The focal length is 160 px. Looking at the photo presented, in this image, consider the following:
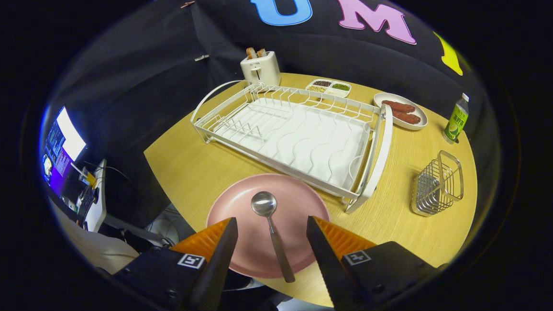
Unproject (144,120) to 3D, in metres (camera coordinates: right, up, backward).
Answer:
(-0.737, 0.235, -0.627)

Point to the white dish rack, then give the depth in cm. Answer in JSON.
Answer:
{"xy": [297, 134], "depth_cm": 36.0}

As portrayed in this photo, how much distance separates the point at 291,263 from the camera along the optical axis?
0.169m

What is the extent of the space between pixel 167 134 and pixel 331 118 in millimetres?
590

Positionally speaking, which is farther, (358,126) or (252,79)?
(252,79)

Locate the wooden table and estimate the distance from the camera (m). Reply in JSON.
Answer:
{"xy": [187, 167], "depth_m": 0.363}

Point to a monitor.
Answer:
[62, 146]

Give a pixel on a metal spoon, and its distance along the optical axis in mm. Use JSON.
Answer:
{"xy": [270, 229], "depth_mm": 216}

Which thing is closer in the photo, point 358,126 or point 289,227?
point 289,227

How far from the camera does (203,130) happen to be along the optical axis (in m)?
0.352

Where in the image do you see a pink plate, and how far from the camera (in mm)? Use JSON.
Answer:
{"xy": [249, 249], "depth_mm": 199}

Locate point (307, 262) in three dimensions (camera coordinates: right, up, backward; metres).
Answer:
(0.042, -0.161, -0.157)

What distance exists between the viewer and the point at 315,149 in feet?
1.044

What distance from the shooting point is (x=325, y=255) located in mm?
84

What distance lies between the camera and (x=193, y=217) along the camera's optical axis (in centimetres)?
26.2

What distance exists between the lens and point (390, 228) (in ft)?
0.591

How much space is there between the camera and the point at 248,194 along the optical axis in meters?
0.261

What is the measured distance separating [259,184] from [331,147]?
0.563ft

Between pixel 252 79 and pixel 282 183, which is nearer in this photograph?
pixel 282 183

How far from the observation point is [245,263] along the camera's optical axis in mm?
177

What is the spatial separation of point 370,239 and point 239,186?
0.244 meters

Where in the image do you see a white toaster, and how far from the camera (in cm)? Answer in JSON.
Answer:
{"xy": [260, 68], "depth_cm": 45.8}

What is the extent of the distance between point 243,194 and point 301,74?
69.2 cm
